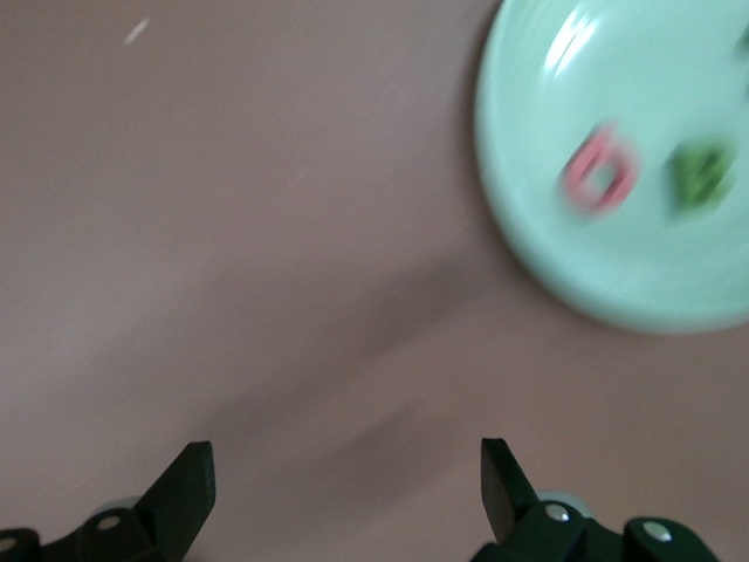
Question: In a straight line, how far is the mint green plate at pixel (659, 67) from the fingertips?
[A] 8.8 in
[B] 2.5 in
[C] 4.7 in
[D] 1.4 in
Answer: [A] 8.8 in

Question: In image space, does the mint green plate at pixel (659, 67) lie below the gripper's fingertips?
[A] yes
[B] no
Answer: [B] no

